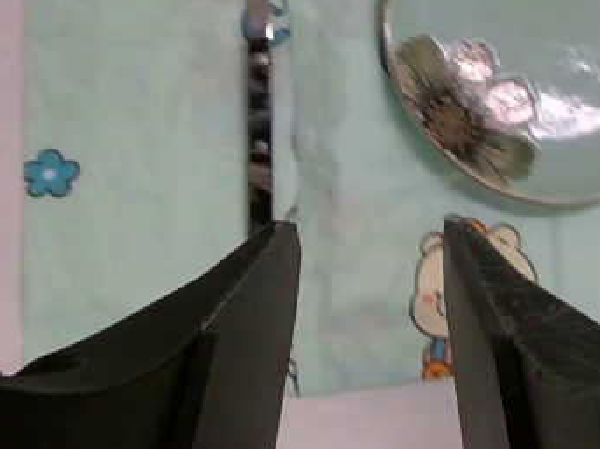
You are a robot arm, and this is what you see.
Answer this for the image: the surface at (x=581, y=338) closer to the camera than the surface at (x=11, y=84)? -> Yes
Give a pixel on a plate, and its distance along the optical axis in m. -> (x=546, y=27), 0.38 m
